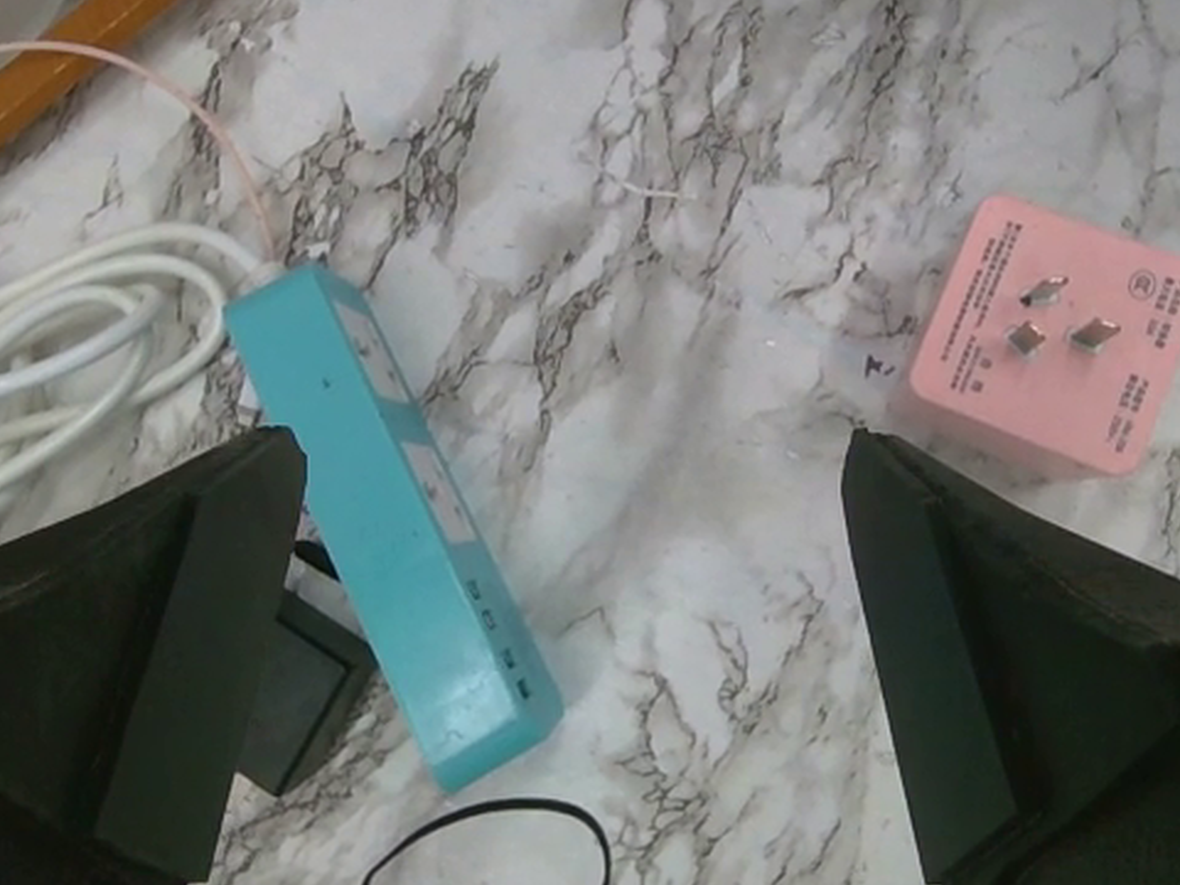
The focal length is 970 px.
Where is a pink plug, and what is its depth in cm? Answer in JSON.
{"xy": [1055, 335], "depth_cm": 24.8}
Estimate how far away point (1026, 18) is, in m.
0.32
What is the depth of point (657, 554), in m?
0.31
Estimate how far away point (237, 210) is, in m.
0.35
